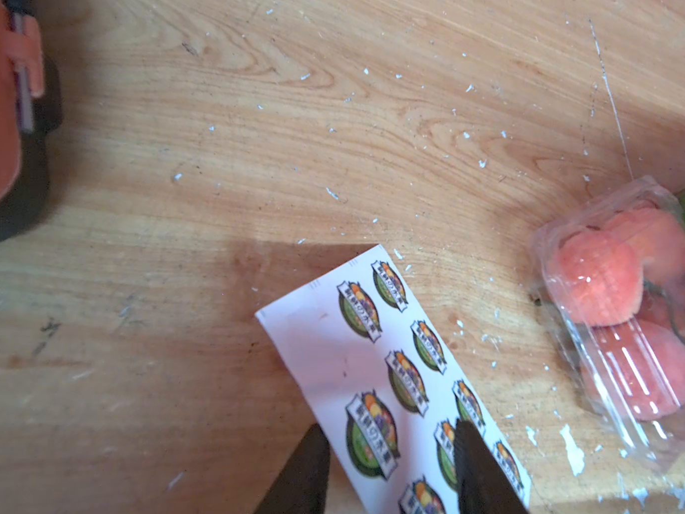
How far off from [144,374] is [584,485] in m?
0.19

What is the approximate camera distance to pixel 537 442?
14.5 centimetres

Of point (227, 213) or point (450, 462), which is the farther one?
point (227, 213)

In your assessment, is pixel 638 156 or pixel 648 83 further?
pixel 648 83

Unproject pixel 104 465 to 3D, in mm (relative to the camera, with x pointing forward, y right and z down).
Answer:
(115, -72, 60)

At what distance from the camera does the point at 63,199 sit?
131mm

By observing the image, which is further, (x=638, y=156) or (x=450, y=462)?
(x=638, y=156)

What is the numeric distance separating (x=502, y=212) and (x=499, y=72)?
9.2 centimetres

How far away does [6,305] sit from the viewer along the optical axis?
0.395 feet

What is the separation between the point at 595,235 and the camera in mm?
153

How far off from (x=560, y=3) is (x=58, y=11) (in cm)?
30.8

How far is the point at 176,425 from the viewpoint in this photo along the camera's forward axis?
121 millimetres

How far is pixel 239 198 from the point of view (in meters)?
0.14

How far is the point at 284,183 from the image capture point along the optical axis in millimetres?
151

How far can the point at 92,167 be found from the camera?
136mm

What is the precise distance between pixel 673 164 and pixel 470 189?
18.8cm

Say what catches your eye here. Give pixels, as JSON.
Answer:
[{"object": "sheet", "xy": [317, 355]}]

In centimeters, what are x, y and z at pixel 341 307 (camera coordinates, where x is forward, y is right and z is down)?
(11.0, 0.1, 1.5)
